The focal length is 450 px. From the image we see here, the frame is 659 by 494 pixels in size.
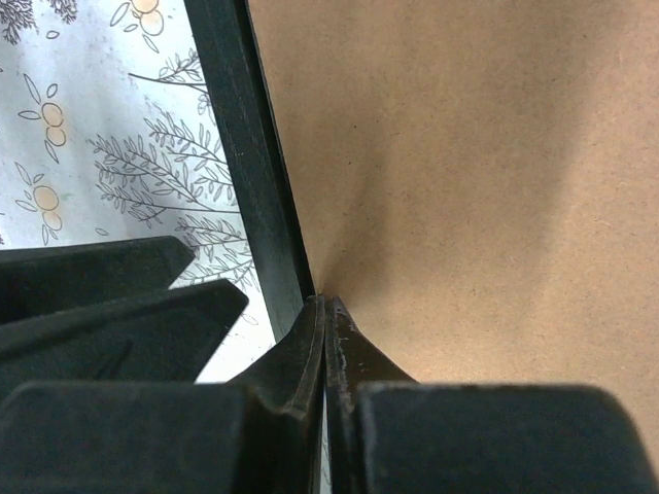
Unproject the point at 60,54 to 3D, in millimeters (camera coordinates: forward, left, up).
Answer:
(157, 95, 68)

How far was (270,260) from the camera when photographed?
15.1 centimetres

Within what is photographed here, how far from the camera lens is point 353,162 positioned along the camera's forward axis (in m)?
0.131

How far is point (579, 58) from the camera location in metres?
0.107

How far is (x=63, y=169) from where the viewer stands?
0.176 meters

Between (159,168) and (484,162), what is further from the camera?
(159,168)

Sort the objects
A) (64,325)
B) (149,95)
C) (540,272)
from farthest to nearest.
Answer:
(149,95)
(540,272)
(64,325)

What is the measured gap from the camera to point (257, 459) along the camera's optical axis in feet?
0.125

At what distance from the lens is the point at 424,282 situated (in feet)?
0.469

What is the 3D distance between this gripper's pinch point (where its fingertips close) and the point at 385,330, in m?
0.024

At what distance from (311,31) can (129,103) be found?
7.6 cm

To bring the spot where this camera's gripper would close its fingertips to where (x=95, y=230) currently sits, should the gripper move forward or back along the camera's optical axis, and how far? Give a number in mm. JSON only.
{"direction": "forward", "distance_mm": 34}

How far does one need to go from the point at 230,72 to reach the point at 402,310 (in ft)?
0.302

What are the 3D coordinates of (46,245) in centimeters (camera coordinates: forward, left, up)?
(19.5, 12.5, 0.1)

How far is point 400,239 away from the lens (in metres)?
0.138

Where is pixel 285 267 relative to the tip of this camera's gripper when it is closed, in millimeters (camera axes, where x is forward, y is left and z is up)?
(0, 14, 13)

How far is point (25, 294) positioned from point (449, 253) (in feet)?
0.435

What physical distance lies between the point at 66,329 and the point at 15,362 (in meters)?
0.012

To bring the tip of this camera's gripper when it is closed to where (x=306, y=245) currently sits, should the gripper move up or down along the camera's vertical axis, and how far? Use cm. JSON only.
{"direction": "up", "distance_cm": 2.0}

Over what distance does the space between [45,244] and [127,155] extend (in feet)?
0.218

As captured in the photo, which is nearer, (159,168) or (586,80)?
(586,80)

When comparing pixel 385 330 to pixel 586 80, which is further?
pixel 385 330

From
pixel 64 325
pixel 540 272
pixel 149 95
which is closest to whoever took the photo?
pixel 64 325

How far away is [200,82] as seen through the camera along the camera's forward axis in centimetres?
14.6

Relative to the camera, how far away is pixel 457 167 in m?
0.125

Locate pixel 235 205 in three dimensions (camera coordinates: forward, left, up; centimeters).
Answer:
(16.0, 3.4, 1.5)
